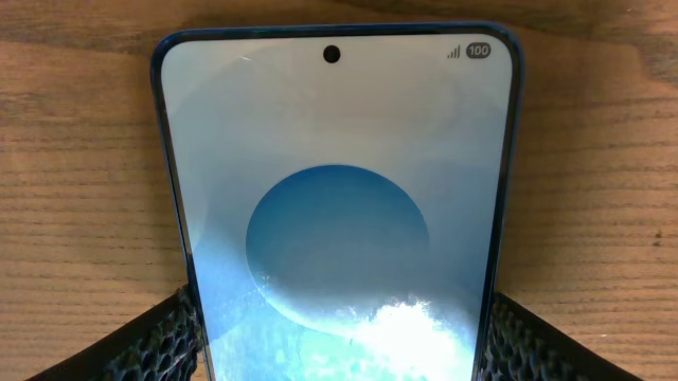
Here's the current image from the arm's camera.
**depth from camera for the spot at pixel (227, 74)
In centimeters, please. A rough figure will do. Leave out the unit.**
7

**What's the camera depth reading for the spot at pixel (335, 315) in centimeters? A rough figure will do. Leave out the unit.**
9

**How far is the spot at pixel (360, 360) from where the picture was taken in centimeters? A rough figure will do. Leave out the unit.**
9

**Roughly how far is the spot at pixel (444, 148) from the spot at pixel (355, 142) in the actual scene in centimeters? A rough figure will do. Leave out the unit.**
2

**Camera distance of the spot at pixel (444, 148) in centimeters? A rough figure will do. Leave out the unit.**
7

